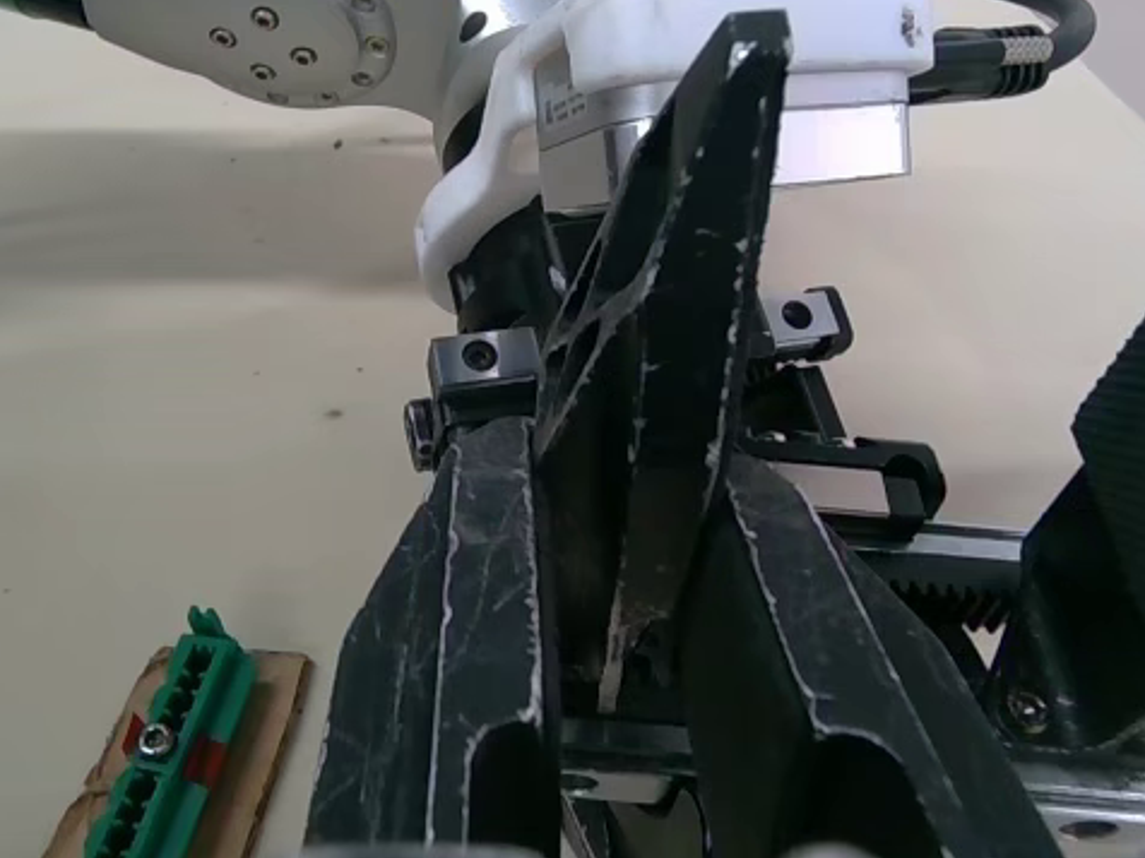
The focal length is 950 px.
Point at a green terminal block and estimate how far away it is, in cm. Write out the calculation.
Pixel: (145, 827)
Edges: (127, 767), (206, 804)
Size in pixels = √((206 − 127)² + (804 − 767)²) = 87 px
Actual size ≈ 1.3 cm
Distance = focal length × actual size / size in pixels = 950 × 1.3 / 87 = 14.2 cm
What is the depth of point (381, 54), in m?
0.189
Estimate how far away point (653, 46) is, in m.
0.105
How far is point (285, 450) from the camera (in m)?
0.197
